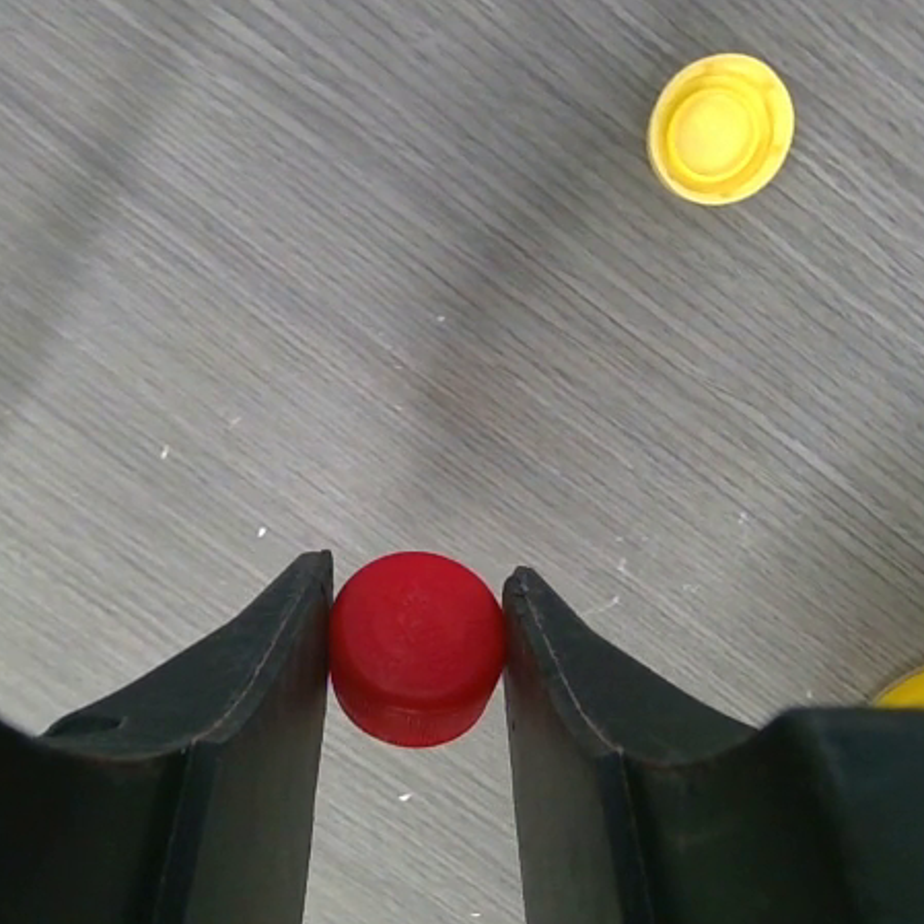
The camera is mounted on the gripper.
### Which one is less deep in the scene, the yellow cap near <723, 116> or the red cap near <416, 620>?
the red cap

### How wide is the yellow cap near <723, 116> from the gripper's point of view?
1.2 in

